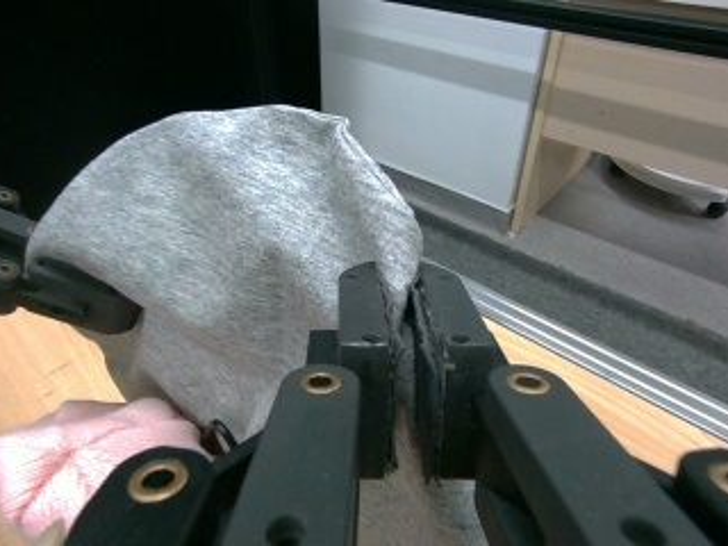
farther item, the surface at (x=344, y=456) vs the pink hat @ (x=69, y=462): The pink hat @ (x=69, y=462).
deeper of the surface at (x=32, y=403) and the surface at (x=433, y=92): The surface at (x=433, y=92).
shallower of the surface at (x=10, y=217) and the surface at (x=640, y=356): The surface at (x=10, y=217).
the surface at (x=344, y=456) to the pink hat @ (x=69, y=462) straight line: 12 cm.
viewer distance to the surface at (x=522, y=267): 141 cm.
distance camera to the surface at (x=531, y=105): 128 cm.
